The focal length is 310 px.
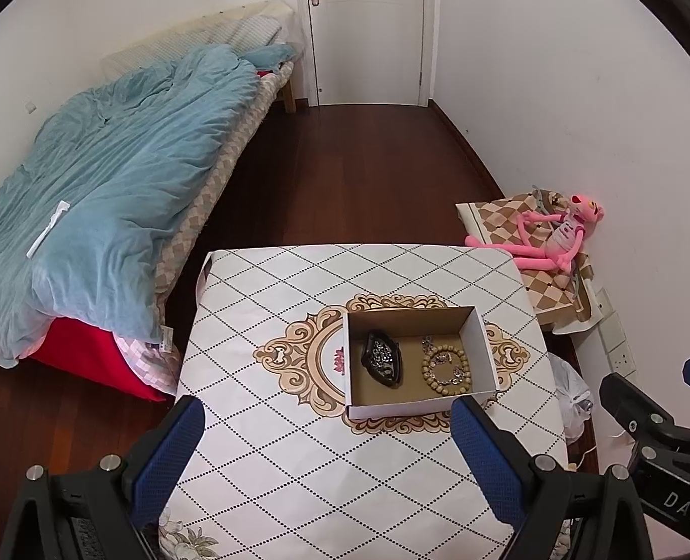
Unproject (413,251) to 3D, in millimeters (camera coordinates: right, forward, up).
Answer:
(123, 543, 52)

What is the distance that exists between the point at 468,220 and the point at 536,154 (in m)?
0.451

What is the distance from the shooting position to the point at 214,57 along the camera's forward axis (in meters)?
1.178

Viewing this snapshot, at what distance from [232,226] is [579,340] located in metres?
1.403

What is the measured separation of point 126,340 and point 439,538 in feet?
1.929

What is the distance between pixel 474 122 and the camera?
4.833ft

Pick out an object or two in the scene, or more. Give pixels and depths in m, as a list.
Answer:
- cardboard box [416, 410]: 0.339 m
- dark oval clip [381, 359]: 0.402 m
- table [303, 520]: 0.281 m

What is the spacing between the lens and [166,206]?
535mm

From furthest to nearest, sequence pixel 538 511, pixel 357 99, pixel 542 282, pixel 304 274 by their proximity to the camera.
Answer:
pixel 357 99 → pixel 542 282 → pixel 304 274 → pixel 538 511

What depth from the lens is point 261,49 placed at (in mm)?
1447

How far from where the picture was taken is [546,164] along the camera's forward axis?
89.8cm

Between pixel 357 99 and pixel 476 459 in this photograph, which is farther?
pixel 357 99

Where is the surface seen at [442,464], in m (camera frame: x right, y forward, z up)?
(0.126, 0.322, -0.227)

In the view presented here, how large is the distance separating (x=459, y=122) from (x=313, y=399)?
1910 millimetres

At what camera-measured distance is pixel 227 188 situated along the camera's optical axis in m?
1.464

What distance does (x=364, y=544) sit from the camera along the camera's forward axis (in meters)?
0.261

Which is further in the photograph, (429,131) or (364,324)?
(429,131)

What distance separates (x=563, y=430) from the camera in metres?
0.331
